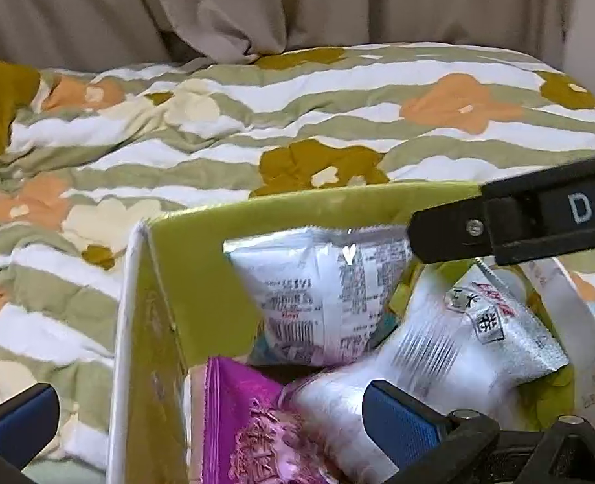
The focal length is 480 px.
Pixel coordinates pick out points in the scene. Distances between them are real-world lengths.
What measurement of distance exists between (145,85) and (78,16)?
1.066ft

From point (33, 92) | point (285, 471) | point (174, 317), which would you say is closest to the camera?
point (285, 471)

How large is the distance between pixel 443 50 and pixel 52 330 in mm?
1168

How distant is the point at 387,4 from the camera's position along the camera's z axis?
51.22 inches

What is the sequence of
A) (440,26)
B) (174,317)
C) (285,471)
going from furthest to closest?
(440,26), (174,317), (285,471)

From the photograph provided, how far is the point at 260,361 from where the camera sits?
0.29 metres

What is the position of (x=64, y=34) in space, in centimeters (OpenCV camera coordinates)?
(-63.5, -60.9, 117.1)

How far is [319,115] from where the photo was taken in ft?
3.24

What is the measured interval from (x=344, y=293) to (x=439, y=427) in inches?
6.35

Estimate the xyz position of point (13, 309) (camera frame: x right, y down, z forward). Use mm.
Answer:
(-387, 89, 576)

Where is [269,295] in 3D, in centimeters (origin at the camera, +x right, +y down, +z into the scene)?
(-1.5, 2.9, 26.3)

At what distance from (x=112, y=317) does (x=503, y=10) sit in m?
1.42

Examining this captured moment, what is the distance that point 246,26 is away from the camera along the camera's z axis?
119.5cm

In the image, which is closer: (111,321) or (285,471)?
(285,471)

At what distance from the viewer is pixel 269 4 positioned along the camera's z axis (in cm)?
117.2

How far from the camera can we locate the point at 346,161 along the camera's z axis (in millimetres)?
853

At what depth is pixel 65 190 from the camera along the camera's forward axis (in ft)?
2.72

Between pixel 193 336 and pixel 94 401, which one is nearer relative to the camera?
pixel 193 336

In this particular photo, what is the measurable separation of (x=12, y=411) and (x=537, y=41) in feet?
5.59

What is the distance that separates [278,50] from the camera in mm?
1247

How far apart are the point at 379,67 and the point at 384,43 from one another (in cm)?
38.8

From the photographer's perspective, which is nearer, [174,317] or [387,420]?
[387,420]

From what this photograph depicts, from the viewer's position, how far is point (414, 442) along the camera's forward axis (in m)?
0.11
